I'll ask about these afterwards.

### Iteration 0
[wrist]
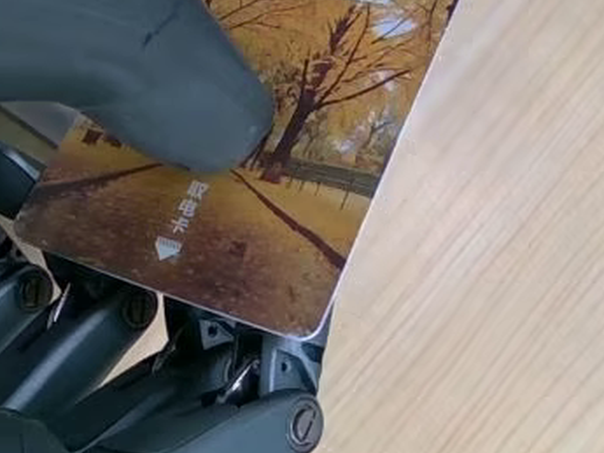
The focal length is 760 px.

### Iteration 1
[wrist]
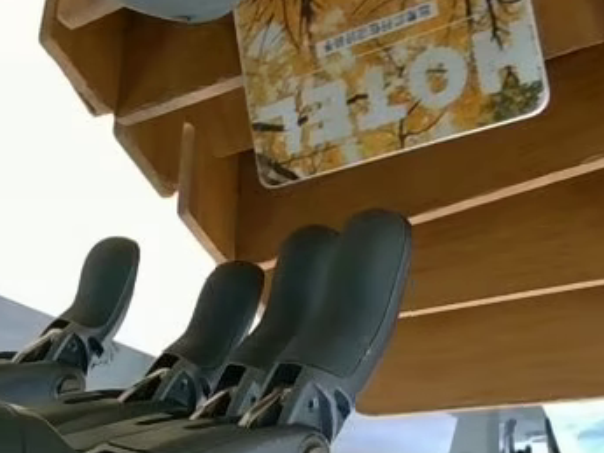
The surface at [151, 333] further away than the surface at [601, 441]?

No.

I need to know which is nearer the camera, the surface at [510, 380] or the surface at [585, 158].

The surface at [585, 158].

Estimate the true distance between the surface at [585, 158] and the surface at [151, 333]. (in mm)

505 mm.

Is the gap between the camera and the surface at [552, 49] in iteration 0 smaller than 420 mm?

Yes.

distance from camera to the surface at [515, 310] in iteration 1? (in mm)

202 mm.

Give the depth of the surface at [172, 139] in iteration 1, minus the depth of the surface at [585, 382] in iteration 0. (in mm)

-64 mm.

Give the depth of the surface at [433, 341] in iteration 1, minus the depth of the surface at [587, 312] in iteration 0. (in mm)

-34 mm.

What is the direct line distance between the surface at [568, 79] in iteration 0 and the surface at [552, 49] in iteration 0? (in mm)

10 mm.

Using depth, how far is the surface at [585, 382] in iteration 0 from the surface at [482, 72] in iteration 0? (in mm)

106 mm.

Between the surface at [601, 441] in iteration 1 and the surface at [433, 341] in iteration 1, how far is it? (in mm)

626 mm.

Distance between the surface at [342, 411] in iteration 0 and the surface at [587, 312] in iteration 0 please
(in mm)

88 mm.

